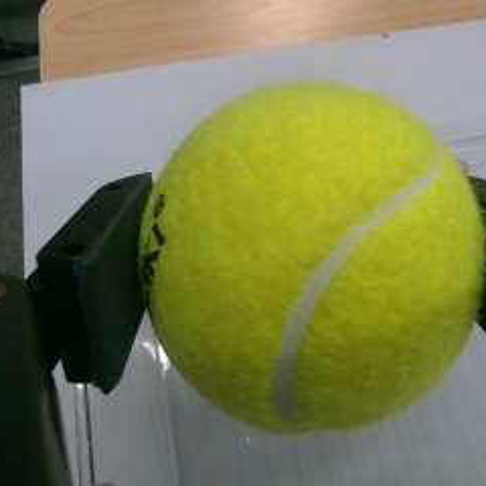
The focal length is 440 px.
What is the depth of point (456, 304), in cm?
6.4
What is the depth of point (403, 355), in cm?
6.1
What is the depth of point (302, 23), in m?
0.289
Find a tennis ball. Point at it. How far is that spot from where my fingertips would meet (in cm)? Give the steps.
Where the fingertips would meet: pixel (292, 224), depth ~ 10.8 cm
Tennis ball: pixel (312, 235), depth ~ 5.4 cm
Forward = object depth - fingertip depth = 5.4 - 10.8 = -5.4 cm
Right of the fingertips ~ 0.0 cm
Down from the fingertips ~ 0.4 cm
Total distance = sqrt(forward**2 + right**2 + down**2) = sqrt((-5.4)**2 + 0.0**2 + 0.4**2) = 5.4 cm
